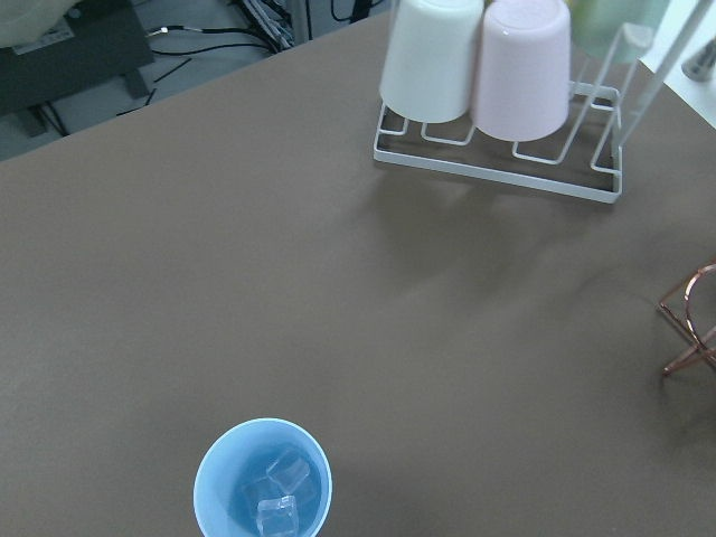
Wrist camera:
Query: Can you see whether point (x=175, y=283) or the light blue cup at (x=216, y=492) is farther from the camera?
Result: Of point (x=175, y=283) and the light blue cup at (x=216, y=492), the one sitting further away is point (x=175, y=283).
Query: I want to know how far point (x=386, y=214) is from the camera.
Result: Point (x=386, y=214) lies at roughly 0.464 m from the camera.
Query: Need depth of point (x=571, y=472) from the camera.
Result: The estimated depth of point (x=571, y=472) from the camera is 0.373 m.
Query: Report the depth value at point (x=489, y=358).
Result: Point (x=489, y=358) appears at a camera distance of 0.408 m.
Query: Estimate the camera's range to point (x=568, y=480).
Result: Point (x=568, y=480) appears at a camera distance of 0.370 m.
